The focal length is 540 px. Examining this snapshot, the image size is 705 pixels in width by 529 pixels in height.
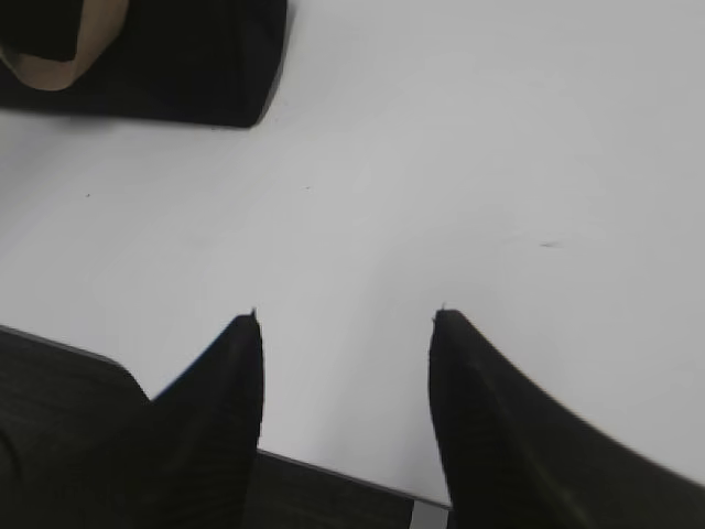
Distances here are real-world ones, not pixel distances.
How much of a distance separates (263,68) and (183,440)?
36.6 cm

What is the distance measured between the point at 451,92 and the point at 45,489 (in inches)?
16.48

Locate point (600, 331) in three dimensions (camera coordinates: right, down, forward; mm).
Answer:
(154, 54, 340)

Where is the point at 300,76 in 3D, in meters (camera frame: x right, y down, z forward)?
(-0.044, -0.136, 0.440)

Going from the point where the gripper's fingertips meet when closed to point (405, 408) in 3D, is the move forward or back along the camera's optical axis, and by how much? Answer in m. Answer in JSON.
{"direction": "forward", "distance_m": 0.192}

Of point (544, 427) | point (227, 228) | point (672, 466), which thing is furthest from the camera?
point (227, 228)

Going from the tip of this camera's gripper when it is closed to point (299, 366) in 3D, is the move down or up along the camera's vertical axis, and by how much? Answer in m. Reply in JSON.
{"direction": "down", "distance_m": 0.047}

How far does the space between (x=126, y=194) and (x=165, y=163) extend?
36 millimetres

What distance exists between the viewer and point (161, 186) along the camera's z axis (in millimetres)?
383

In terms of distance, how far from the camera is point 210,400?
8.3cm

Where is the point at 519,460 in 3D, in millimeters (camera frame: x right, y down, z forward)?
(21, 27, 69)

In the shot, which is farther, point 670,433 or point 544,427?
point 670,433

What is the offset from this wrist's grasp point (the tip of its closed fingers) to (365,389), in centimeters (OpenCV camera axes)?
(0.7, 6.0, 19.7)

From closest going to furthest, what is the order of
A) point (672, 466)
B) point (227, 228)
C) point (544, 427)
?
point (544, 427) → point (672, 466) → point (227, 228)

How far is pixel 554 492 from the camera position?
0.200ft

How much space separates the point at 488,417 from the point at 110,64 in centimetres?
36.8

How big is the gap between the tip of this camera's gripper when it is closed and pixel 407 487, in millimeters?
205

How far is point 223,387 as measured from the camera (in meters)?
0.087

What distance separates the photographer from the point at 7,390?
1.216 meters

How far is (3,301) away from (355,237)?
223 mm

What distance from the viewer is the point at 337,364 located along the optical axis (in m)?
0.324

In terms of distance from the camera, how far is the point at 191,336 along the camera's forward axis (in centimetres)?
33.0

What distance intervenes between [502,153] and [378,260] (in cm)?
13.2

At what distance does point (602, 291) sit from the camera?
353mm

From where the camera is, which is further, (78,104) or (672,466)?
(78,104)

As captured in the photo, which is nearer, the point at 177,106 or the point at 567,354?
the point at 567,354

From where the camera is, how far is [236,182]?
0.387 m
